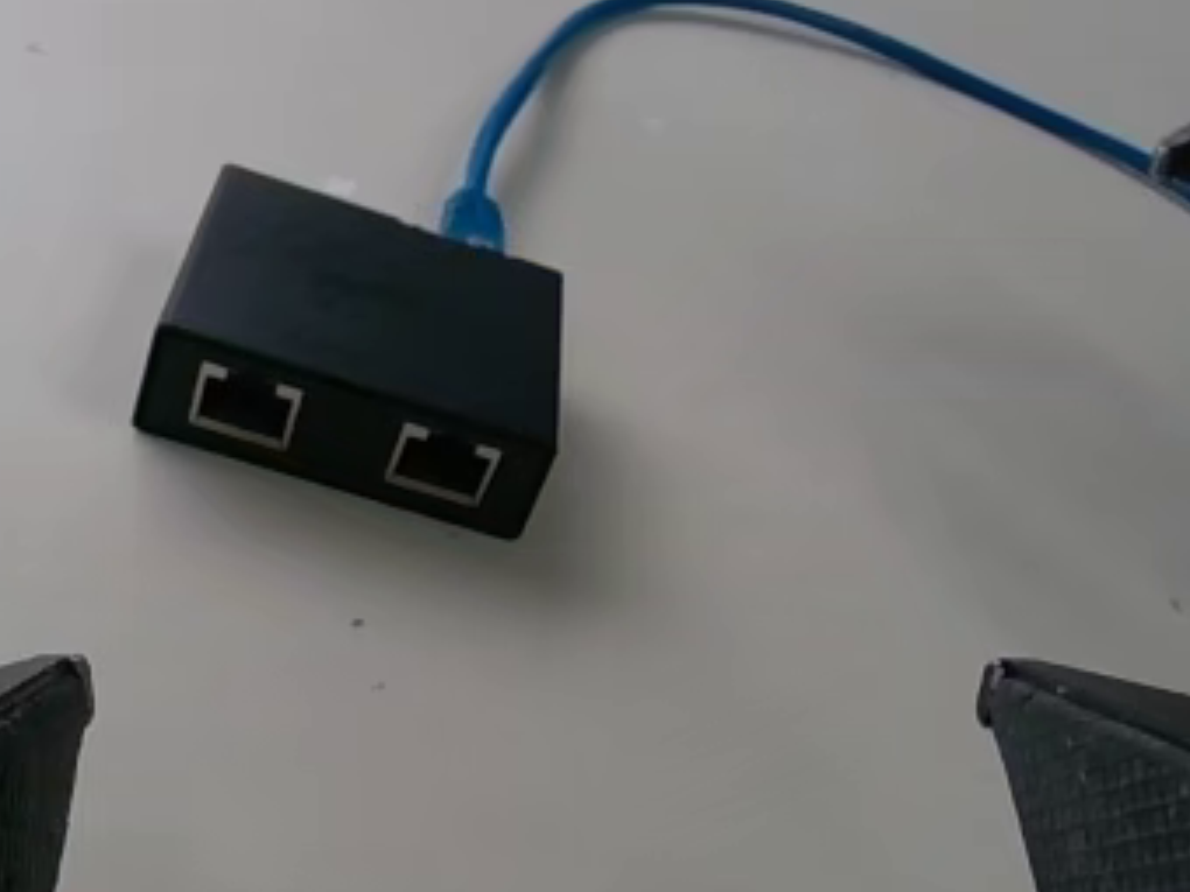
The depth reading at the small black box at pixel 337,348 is 18.7 centimeters.
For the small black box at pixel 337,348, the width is 5.5 centimeters.
